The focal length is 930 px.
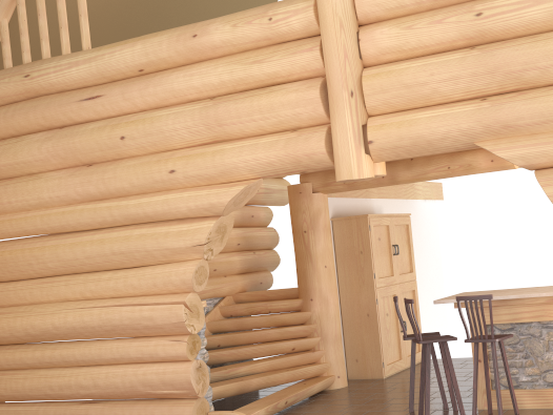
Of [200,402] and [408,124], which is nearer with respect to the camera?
[408,124]

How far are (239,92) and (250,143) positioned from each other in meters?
0.58

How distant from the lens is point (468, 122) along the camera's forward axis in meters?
8.61

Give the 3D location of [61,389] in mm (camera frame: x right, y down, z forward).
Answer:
(-2525, 2134, 10835)

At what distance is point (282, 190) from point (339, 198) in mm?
1190

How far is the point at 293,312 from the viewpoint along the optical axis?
42.9 feet

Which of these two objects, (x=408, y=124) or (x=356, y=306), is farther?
(x=356, y=306)

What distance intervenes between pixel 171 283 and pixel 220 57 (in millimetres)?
2493

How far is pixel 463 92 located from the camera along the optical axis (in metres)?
8.72

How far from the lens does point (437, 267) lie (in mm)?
18022

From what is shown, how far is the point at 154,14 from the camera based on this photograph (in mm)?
13969

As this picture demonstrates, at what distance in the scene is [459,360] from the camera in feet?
47.7

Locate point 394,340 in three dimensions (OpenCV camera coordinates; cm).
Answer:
(179, 202, 1402)

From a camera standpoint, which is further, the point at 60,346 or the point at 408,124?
the point at 60,346

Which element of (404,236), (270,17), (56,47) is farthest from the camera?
(404,236)

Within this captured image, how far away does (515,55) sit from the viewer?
27.6 ft

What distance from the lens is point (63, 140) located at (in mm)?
10802

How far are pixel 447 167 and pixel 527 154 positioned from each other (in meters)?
3.75

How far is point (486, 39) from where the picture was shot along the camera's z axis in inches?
343

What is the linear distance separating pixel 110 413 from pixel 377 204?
6.63m

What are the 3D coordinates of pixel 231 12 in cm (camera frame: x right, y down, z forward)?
(-73, -318, 1553)

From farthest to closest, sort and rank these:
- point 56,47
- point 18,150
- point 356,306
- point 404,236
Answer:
point 404,236 > point 356,306 > point 56,47 > point 18,150

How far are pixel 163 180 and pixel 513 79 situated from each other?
12.7 ft
